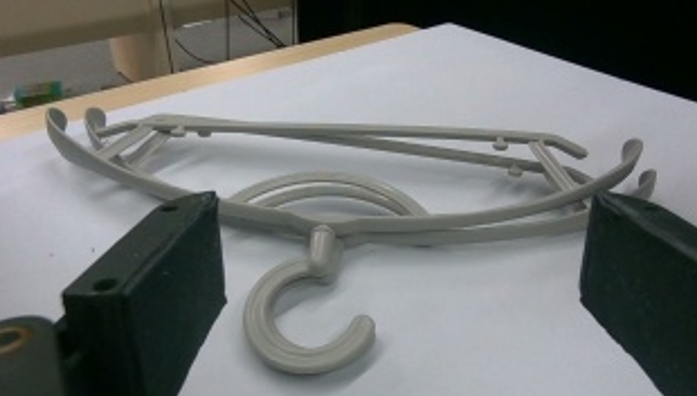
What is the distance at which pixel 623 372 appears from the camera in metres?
0.23

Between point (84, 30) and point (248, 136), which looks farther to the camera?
point (84, 30)

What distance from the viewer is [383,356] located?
0.24 metres

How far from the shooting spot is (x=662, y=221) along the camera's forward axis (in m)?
0.08

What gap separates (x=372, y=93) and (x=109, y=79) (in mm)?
1934

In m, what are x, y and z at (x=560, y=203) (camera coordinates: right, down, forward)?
(0.133, 0.003, 0.300)

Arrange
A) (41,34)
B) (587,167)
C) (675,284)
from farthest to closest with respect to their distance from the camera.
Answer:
(41,34), (587,167), (675,284)

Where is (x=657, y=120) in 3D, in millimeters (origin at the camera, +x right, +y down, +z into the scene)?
(291, -73, 446)

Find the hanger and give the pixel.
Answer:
(338, 194)

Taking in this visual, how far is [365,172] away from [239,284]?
136mm

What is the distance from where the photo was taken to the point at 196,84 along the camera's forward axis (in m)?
0.52

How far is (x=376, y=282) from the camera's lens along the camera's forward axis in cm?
27.4

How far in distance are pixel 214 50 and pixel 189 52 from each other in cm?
12.3

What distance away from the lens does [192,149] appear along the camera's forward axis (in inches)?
14.98

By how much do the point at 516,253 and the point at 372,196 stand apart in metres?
0.10

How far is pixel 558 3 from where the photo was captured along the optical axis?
1031mm

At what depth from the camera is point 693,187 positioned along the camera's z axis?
36.0 centimetres

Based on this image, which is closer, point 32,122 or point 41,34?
point 32,122
